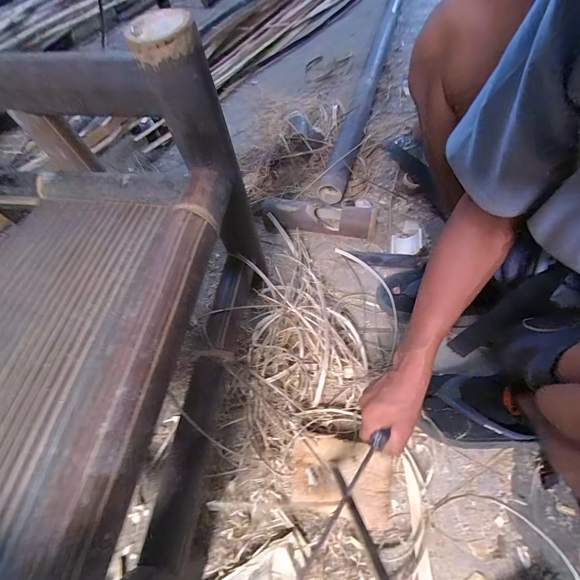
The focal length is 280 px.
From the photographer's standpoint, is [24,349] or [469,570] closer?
[24,349]

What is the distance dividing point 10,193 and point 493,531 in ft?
3.04

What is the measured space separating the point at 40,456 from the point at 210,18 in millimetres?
1588

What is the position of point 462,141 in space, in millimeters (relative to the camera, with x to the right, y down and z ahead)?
(186, -160, 303)

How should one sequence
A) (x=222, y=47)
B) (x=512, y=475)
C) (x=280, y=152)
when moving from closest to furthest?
(x=512, y=475) < (x=280, y=152) < (x=222, y=47)

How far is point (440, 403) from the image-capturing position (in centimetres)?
51.9

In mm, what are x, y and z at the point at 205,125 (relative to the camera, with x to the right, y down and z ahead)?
(-119, -234, 400)

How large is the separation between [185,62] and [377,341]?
22.30 inches

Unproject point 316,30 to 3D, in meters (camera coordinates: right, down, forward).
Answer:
(0.110, -1.095, 1.190)

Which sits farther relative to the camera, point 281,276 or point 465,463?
point 281,276

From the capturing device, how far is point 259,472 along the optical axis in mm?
524

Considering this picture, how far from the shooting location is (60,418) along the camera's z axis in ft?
0.88

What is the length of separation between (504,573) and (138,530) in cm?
59.4

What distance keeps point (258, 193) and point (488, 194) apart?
609 millimetres

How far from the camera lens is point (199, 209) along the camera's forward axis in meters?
0.37

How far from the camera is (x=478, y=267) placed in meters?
0.36

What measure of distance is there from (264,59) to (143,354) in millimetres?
1322

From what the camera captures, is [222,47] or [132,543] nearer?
[132,543]

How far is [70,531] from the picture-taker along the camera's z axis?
0.22m

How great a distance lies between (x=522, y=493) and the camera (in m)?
0.47

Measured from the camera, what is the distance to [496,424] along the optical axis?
47.7 cm

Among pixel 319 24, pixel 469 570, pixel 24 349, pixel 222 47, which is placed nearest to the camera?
pixel 24 349

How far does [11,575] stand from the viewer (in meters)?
0.21
